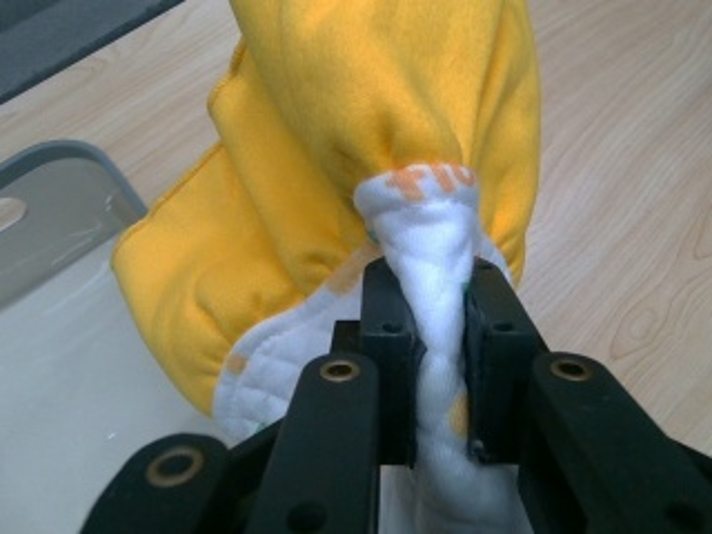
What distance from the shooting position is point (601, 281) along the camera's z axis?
1.028ft

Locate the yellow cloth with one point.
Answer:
[374, 114]

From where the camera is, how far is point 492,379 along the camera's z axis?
0.246 feet

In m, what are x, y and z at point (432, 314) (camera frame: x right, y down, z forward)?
(0.013, 0.008, 0.083)

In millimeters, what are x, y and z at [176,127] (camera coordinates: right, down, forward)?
(-142, -111, 391)

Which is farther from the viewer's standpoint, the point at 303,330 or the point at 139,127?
the point at 139,127

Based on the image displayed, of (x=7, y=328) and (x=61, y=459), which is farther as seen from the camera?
(x=7, y=328)

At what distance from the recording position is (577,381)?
6.6cm

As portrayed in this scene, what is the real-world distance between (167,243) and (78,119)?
0.297m

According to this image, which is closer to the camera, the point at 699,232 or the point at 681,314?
the point at 681,314

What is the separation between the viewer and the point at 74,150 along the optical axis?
0.914 ft

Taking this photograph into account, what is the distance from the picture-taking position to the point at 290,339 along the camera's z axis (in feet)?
0.413

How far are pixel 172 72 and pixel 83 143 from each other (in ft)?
0.558

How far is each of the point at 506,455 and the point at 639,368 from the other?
0.262m

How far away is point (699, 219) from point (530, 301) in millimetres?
140

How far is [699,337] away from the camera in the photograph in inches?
11.58

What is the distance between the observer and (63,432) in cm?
29.7

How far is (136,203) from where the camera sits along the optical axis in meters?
0.272
